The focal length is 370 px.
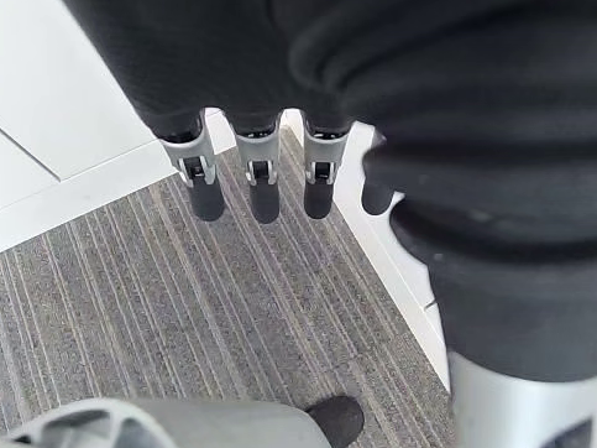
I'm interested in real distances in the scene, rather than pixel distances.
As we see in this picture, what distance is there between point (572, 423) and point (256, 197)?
0.158m

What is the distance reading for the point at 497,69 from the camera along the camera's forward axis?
0.047 meters

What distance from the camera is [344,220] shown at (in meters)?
0.649

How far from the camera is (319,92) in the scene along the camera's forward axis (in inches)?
3.03

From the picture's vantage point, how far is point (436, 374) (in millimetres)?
542

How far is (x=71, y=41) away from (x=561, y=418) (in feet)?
1.946

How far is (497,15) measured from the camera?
4.6cm

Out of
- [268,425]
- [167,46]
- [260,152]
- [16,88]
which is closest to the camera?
[167,46]

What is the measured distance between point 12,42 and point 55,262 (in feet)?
1.206

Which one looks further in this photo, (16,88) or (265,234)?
(265,234)

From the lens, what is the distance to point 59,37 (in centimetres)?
48.1

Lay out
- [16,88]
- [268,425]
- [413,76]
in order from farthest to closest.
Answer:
[16,88], [268,425], [413,76]

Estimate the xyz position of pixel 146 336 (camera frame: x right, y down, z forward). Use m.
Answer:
(-0.247, 0.183, 0.617)

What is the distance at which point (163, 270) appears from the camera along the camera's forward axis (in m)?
0.656

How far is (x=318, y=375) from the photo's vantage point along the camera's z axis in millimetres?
564

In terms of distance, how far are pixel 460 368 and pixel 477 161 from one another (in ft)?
0.128

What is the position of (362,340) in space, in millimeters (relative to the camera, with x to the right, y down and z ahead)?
(101, 183, 574)

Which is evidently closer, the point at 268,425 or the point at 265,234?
the point at 268,425

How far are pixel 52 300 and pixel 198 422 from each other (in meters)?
0.678

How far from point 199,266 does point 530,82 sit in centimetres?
64.4

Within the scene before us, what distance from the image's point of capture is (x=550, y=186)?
0.155 ft

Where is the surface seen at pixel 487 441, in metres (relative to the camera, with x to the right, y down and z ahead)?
(0.035, 0.040, 0.066)
